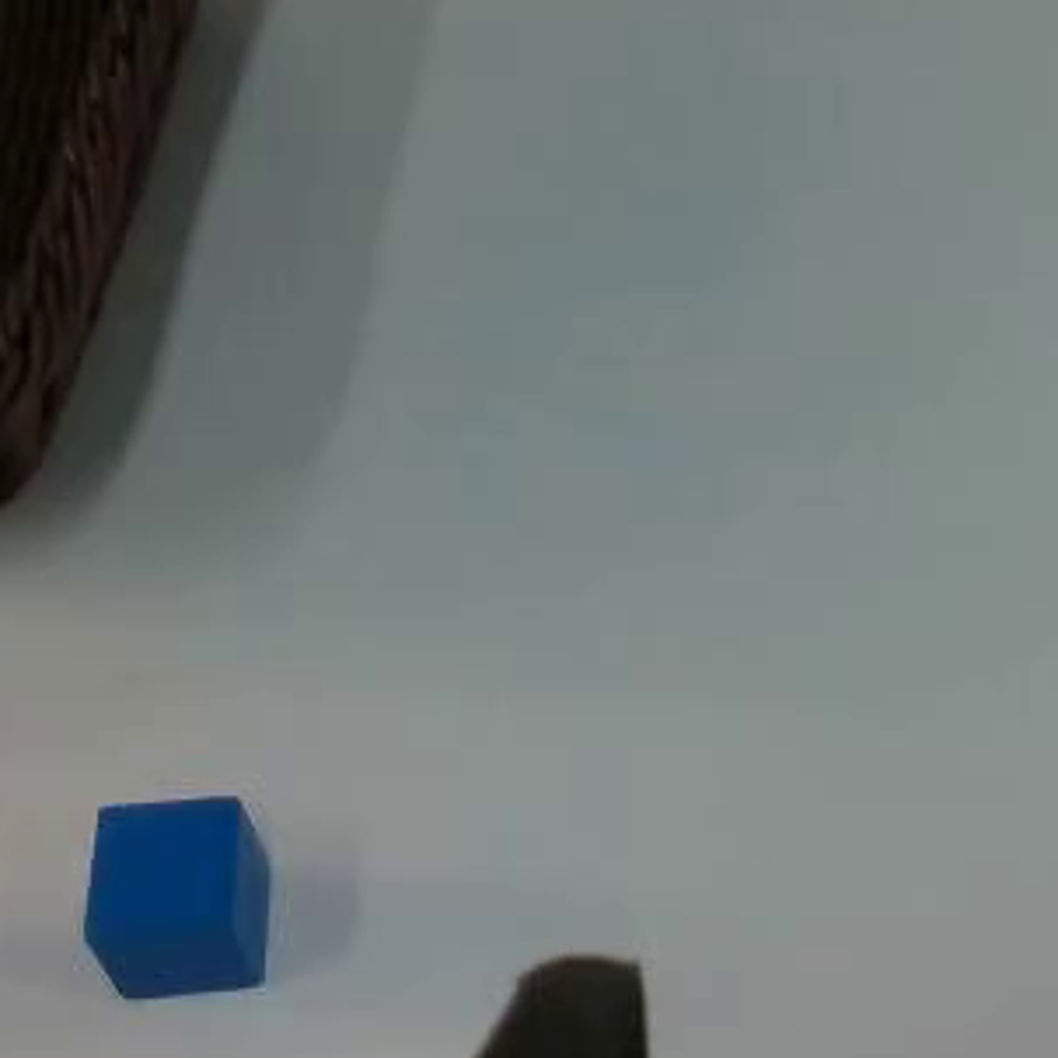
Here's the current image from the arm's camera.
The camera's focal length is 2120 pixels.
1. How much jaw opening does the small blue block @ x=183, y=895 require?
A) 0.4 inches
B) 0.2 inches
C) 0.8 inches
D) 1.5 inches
D) 1.5 inches
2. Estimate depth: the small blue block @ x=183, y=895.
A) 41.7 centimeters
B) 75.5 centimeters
A) 41.7 centimeters
